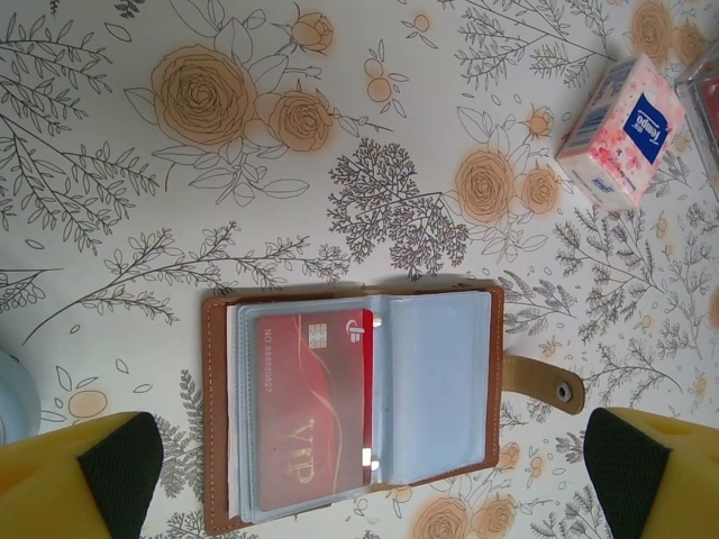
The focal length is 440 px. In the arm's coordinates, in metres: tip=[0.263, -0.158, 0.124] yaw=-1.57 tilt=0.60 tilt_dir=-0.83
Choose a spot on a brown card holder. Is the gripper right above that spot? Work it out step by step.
Brown card holder: pixel (438, 371)
Where the gripper would land: (264, 341)
Error right in the image ≈ 0.086 m
Error up in the image ≈ -0.025 m
Image right, in the arm's axes = (cos(yaw), sin(yaw)) = (cos(-1.57), sin(-1.57)) = (0.001, -1.000)
Image up, in the arm's axes = (-sin(yaw), cos(yaw)) = (1.000, 0.001)
Move = error right × image right + error up × image up = 0.086 × (0.001, -1.000) + (-0.025) × (1.000, 0.001) = (-0.025, -0.086) m
Target = tip + move = (0.263, -0.158) + (-0.025, -0.086) = (0.238, -0.244) m
Length of the move = √((-0.025)² + (-0.086)²) = 0.090 m
Lined up (within 0.02 m)? 0.090 ≥ 0.02, so no
